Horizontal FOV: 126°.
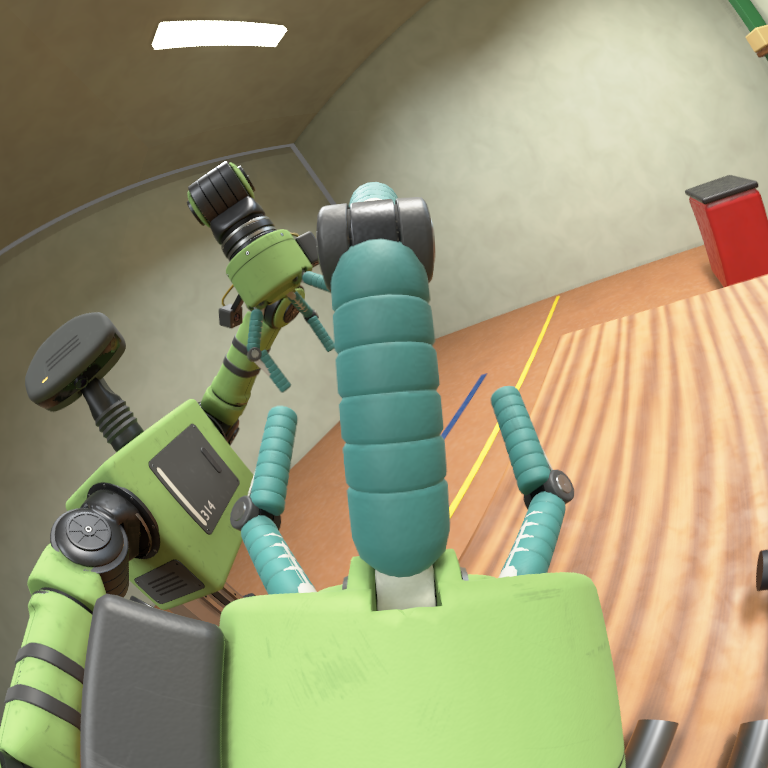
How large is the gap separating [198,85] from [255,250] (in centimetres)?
378.8

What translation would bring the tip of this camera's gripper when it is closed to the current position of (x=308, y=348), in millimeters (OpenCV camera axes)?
(-1004, -460, 4408)

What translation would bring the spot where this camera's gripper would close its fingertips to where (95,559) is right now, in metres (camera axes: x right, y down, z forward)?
(-0.291, 0.187, 0.100)

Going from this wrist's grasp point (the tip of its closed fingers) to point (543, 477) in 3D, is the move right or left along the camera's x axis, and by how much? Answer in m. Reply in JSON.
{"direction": "right", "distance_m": 0.056}

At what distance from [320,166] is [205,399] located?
538.0 centimetres

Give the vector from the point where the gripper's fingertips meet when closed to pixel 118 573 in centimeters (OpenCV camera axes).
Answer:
(-28.3, 21.2, 12.2)

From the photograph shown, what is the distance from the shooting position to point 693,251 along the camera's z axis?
8.154ft

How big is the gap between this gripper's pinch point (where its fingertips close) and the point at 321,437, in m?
4.41

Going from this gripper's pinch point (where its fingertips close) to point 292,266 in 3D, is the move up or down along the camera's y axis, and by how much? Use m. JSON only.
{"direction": "up", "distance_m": 0.105}

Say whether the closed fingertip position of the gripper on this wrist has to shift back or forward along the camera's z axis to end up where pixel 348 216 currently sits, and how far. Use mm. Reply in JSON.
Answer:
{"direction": "back", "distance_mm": 87}

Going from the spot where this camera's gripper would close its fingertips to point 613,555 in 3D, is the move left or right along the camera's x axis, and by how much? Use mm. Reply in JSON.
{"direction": "right", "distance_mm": 280}

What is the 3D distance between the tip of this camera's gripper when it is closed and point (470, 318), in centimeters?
503.1

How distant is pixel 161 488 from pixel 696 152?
4548mm

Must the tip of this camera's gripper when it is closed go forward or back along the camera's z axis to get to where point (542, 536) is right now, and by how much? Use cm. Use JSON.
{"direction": "back", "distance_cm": 3.9}

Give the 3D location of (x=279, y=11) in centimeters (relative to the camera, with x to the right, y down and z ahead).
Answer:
(-95.0, -338.7, 174.9)

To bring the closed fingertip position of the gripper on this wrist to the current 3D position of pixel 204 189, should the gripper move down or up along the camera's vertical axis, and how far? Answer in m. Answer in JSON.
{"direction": "up", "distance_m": 0.191}

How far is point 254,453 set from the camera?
12.424 ft

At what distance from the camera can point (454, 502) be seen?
1899mm

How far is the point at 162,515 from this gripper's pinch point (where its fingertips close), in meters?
0.40

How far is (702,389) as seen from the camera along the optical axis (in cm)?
41.9
